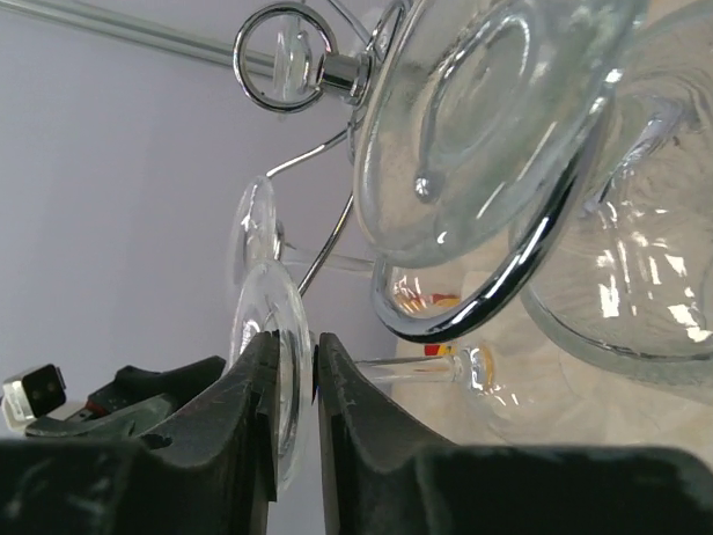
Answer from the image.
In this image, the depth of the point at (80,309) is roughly 74 cm.
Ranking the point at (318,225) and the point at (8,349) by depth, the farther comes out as the point at (318,225).
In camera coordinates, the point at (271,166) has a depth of 87 cm.
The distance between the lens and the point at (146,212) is 79 cm.
